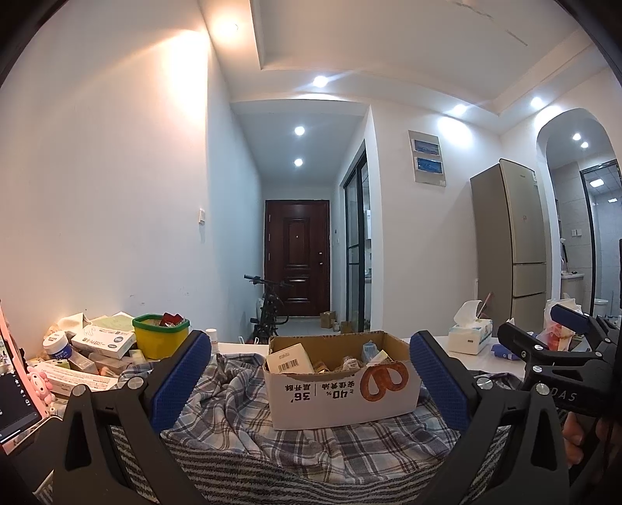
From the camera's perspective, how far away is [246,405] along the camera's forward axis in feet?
1.03

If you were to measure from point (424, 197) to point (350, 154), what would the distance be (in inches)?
50.85

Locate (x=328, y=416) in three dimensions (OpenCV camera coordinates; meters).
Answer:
(0.023, 0.198, 0.262)

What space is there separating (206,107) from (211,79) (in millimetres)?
254

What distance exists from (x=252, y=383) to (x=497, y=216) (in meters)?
2.02

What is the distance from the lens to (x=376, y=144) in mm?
1744

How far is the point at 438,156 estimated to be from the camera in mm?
1763

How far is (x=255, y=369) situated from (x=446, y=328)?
183.3cm

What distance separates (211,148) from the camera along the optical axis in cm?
144.8

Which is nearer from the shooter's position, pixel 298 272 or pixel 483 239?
pixel 483 239

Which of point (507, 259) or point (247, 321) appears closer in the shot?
point (507, 259)

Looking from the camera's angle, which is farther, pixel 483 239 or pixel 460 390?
pixel 483 239

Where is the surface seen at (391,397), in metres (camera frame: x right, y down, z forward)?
(0.109, 0.183, 0.271)

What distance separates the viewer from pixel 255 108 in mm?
1834

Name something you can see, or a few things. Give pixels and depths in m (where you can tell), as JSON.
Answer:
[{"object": "yellow tub", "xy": [160, 342], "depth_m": 0.430}, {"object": "rumpled plaid shirt", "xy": [241, 400], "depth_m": 0.311}, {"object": "barcoded packet", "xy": [290, 359], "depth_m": 0.283}, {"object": "clutter", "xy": [90, 346]}]

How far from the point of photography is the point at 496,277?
58.84 inches

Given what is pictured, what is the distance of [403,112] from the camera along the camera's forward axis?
5.795 ft

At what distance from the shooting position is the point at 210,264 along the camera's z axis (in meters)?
1.60
